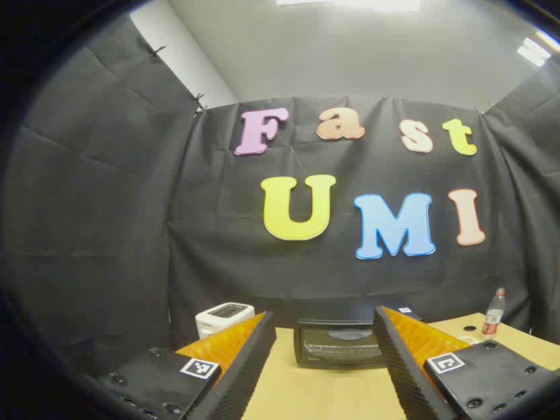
Operator: How far is the surface at 459,300 away from the surface at 429,289 (inches)? Reply in plain English.
Robot: Between the surface at 459,300 and the surface at 429,289, the distance is 7.8 inches.
Operator: What distance is there between the surface at 311,358 and the surface at 278,145 (inches)? Reply in plain English.
Robot: The segment joining the surface at 311,358 and the surface at 278,145 has a length of 44.5 inches.
Operator: Estimate how far from the lens the surface at 311,358 is. Report lengths in inches. Reply in plain English.
Robot: In this image, the depth of the surface at 311,358 is roughly 19.1 inches.
Operator: Is the gap between the camera and the surface at 366,327 smaller than 8.8 inches?
Robot: No
Operator: How far off is the surface at 429,289 from whoever took this picture (inches)? Reply in plain English.
Robot: The camera depth at the surface at 429,289 is 28.3 inches.
